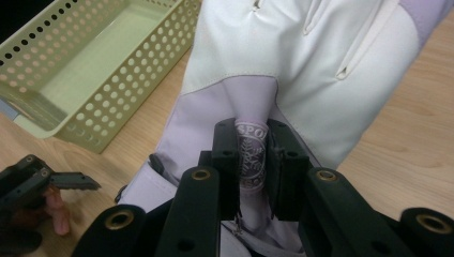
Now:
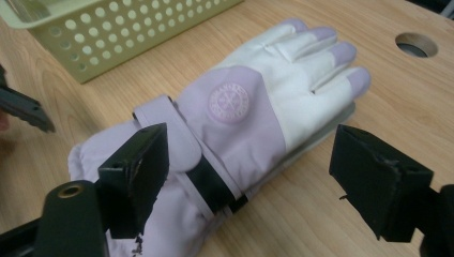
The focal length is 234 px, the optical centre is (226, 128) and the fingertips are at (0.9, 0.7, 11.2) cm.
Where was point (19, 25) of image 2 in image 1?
[46, 134]
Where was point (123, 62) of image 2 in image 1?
[126, 123]
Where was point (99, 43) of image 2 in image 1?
[104, 118]
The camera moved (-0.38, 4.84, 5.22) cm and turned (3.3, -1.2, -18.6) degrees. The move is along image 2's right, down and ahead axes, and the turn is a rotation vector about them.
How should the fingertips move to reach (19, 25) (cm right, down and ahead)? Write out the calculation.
Same point in image 1: (46, 134)
Lens distortion: small
With the camera's turn undone = (46, 134) rotated by (-3.3, 1.2, 18.6) degrees = (59, 91)
Disparity in y = 91 - 25 = 66 px
Pixels from centre = 91 - 128 = -37 px
Depth = (focal length * move down - pixels from centre * move ahead) / disparity = (234 * 4.84 - (-37) * 5.22) / 66 = (1132.56 - (-193.14)) / 66 = 1325.7 / 66 = 20.1 cm
Right of the camera = (x - centre x) * depth / focal length = (19 - 226) * 20.1 / 234 = -17.8 cm
Down from the camera = (y - centre y) * depth / focal length = (25 - 128) * 20.1 / 234 = -8.8 cm
From the fingertips = (right, down, depth) - fingertips = (-17.8, -8.8, 20.1) - (0.9, 0.7, 11.2) = (-18.7, -9.5, 8.9) cm
Would closing now pinch that exact spot? no
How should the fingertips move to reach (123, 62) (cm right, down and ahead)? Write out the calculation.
Same point in image 1: (126, 123)
Lens distortion: small
With the camera's turn undone = (126, 123) rotated by (-3.3, 1.2, 18.6) degrees = (137, 106)
Disparity in y = 106 - 62 = 44 px
Pixels from centre = 106 - 128 = -22 px
Depth = (focal length * move down - pixels from centre * move ahead) / disparity = (234 * 4.84 - (-22) * 5.22) / 44 = (1132.56 - (-114.84)) / 44 = 1247.4 / 44 = 28.4 cm
Right of the camera = (x - centre x) * depth / focal length = (123 - 226) * 28.4 / 234 = -12.5 cm
Down from the camera = (y - centre y) * depth / focal length = (62 - 128) * 28.4 / 234 = -8.0 cm
From the fingertips = (right, down, depth) - fingertips = (-12.5, -8.0, 28.4) - (0.9, 0.7, 11.2) = (-13.4, -8.7, 17.2) cm
Would closing now pinch that exact spot? no
